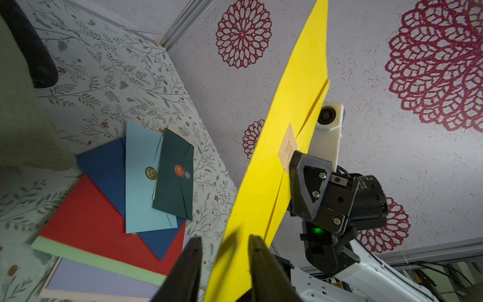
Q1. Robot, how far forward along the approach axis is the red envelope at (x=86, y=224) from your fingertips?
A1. about 0.108 m

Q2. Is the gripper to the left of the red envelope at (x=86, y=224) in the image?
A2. no

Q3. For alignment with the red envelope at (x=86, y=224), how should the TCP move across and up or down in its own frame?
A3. left: 0.205 m, down: 0.111 m

